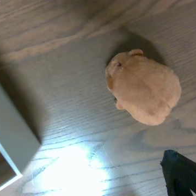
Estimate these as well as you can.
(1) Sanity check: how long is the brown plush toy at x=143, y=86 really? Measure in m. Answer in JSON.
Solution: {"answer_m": 0.11}
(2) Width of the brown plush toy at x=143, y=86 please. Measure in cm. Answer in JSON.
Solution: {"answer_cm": 8}
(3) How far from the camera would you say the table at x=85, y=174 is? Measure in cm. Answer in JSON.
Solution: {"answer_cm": 32}
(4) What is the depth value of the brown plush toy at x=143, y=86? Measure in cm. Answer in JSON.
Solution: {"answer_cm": 22}
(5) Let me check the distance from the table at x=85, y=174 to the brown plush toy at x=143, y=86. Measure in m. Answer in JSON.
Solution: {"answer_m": 0.19}
